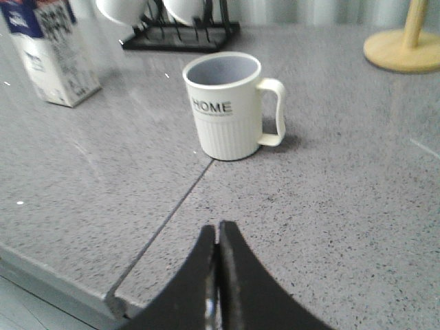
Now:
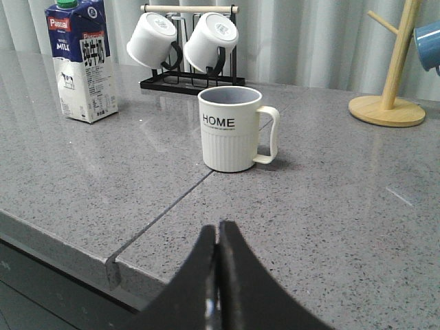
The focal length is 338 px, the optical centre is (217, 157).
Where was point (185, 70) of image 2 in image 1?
[170, 20]
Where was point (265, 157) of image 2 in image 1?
[272, 136]
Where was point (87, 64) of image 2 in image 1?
[51, 38]
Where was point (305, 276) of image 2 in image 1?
[332, 301]
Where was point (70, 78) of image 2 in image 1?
[36, 57]
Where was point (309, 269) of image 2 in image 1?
[336, 291]
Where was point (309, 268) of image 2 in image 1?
[336, 289]
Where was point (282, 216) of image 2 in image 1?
[299, 216]
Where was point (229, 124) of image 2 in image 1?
[225, 109]
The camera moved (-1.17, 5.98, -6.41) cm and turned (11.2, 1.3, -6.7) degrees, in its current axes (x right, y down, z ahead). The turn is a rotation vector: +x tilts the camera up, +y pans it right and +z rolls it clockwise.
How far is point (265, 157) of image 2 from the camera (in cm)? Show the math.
Same point in image 1: (272, 136)
Lens distortion: small
Corrected for the turn = (272, 136) rotated by (-11.2, -1.3, 6.7) degrees = (263, 208)
Parallax in y = 208 - 157 = 51 px
Pixels from centre = 208 - 157 = 51 px
Depth = (focal length * move down - pixels from centre * move ahead) / parallax = (338 * 5.98 - 51 * (-6.41)) / 51 = (2021.24 - (-326.91)) / 51 = 2348.15 / 51 = 46.0 cm
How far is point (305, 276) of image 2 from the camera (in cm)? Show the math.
Same point in image 1: (332, 301)
Lens distortion: small
Corrected for the turn = (332, 301) rotated by (-11.2, -1.3, 6.7) degrees = (313, 400)
Parallax in y = 400 - 276 = 124 px
Pixels from centre = 400 - 157 = 243 px
Depth = (focal length * move down - pixels from centre * move ahead) / parallax = (338 * 5.98 - 243 * (-6.41)) / 124 = (2021.24 - (-1557.63)) / 124 = 3578.87 / 124 = 28.9 cm
